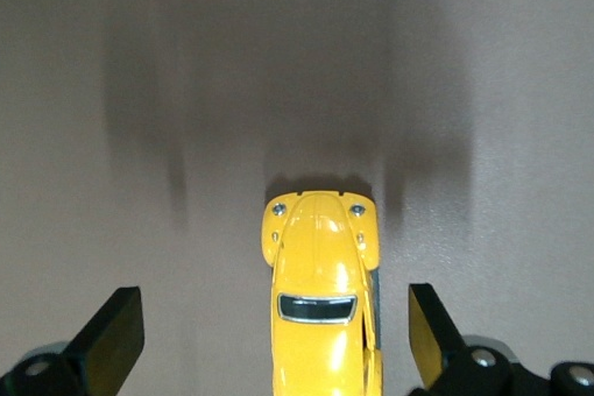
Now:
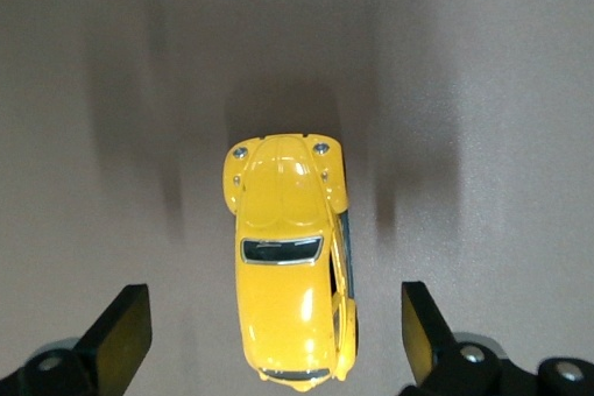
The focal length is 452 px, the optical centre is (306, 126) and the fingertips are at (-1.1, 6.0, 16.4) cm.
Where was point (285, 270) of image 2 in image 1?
[319, 327]
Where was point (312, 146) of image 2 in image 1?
[349, 206]
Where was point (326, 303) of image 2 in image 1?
[358, 360]
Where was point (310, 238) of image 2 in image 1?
[344, 297]
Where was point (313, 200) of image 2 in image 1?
[348, 260]
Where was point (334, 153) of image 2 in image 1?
[370, 215]
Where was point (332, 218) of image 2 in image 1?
[365, 276]
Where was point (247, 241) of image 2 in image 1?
[283, 296]
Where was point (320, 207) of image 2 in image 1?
[355, 267]
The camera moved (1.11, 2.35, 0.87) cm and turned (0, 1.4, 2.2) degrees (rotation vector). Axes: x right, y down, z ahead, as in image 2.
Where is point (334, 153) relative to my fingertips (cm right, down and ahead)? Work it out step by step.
Match in image 1: (370, 215)
Lens distortion: small
With the camera's turn undone = (370, 215) rotated by (0, -1.4, -2.2) degrees = (362, 212)
Disparity in y = 212 - 153 = 59 px
Pixels from centre = 212 - 126 = 86 px
Depth = (focal length * move down - pixels from centre * move ahead) / disparity = (452 * 2.35 - 86 * 0.87) / 59 = (1062.2 - 74.82) / 59 = 987.38 / 59 = 16.7 cm
Right of the camera = (x - centre x) * depth / focal length = (334 - 306) * 16.7 / 452 = 1.0 cm
Down from the camera = (y - centre y) * depth / focal length = (153 - 126) * 16.7 / 452 = 1.0 cm
Offset = (right, down, depth) - fingertips = (1.0, 1.0, 16.7) - (-1.1, 6.0, 16.4) = (2.1, -5.0, 0.3) cm
Between the fingers? no
